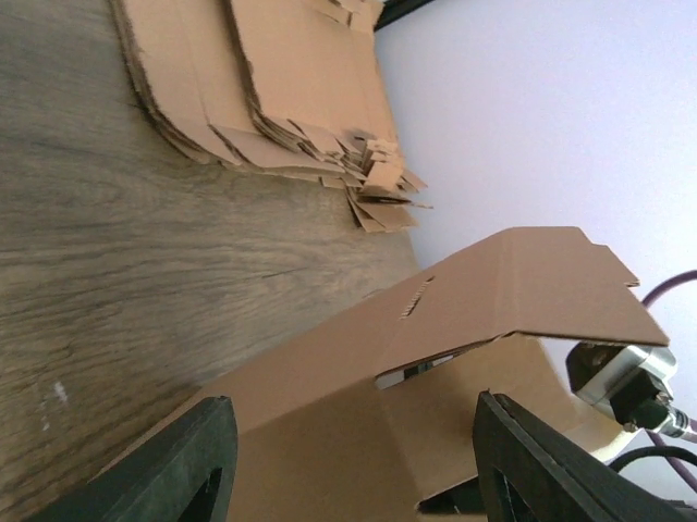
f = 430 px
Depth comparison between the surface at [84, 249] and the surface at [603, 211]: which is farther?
The surface at [603, 211]
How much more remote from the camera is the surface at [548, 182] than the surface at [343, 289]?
7.9 inches
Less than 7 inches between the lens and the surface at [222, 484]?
Yes
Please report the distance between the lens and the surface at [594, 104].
26.5 inches
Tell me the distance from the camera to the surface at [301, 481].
4.7 inches
